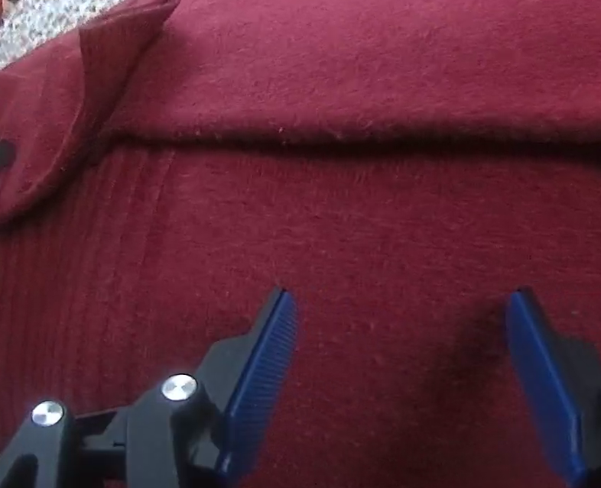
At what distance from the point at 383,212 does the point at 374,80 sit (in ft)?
0.159

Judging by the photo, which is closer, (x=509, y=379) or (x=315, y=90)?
(x=509, y=379)

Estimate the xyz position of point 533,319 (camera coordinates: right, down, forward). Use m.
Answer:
(0.051, 0.018, 0.094)

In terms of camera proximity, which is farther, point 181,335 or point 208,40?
point 208,40

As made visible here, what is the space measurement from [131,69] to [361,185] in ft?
0.553

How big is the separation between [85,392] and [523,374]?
0.649 feet

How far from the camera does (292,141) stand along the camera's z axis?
0.165 m

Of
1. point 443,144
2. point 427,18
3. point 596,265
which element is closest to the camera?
point 596,265

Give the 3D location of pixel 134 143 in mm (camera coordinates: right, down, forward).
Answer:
(-86, -48, 224)

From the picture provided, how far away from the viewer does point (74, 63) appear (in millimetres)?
294

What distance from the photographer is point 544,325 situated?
91 millimetres

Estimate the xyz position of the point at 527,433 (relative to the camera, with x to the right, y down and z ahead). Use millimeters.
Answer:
(61, 56, 115)

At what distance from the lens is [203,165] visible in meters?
0.189

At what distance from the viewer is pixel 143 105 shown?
0.225 metres

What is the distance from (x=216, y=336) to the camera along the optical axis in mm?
165

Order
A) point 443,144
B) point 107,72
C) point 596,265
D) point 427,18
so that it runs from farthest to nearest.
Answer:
point 107,72, point 427,18, point 443,144, point 596,265

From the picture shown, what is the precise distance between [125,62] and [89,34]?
0.027 meters

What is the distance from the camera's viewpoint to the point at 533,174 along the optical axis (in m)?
0.123

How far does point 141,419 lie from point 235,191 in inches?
4.42

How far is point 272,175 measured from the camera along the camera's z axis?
0.171 m

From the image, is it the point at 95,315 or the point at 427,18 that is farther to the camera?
the point at 95,315

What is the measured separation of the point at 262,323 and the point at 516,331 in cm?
6.0

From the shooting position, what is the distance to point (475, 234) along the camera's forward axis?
12.9 centimetres
